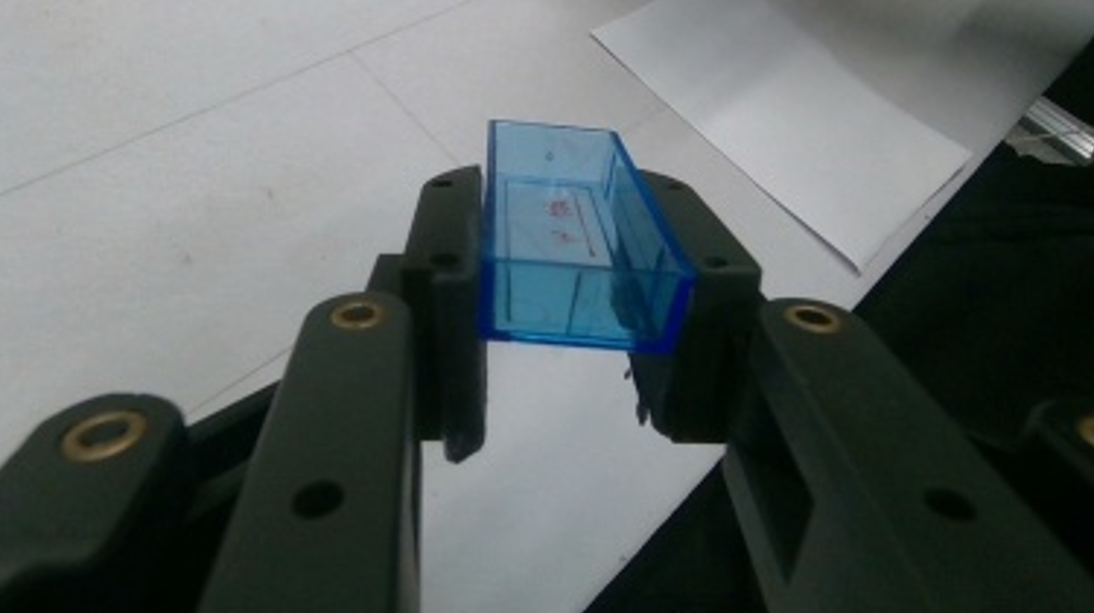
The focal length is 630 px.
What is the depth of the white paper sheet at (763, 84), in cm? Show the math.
Actual span: about 14.6 cm
Edge pixels: (663, 0), (913, 210)
Apparent span = sqrt((913 - 663)^2 + (210 - 0)^2) = 326 px
Distance = focal length * actual span / apparent span = 630 * 14.6 / 326 = 28.2 cm
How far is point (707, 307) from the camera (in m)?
0.088
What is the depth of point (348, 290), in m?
0.194
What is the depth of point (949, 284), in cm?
27.2
